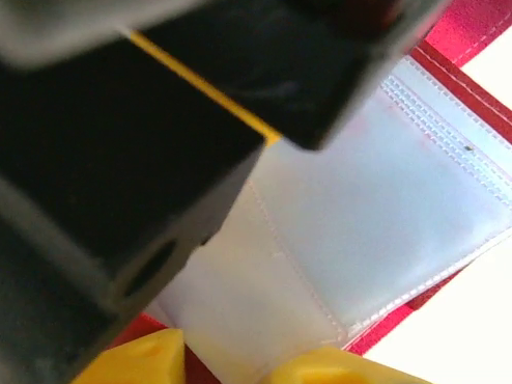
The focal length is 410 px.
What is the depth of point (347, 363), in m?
0.071
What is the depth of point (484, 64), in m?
0.123
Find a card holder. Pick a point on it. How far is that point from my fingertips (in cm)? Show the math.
Where the fingertips would meet: pixel (220, 347), depth ≈ 9.4 cm
Card holder: pixel (334, 235), depth ≈ 9.2 cm
Forward = object depth - fingertip depth = 9.2 - 9.4 = -0.2 cm
Right of the fingertips ≈ 2.6 cm
Down from the fingertips ≈ -2.6 cm
Total distance = √(forward² + right² + down²) = √((-0.2)² + 2.6² + (-2.6)²) = 3.7 cm
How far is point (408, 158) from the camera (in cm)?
9.9
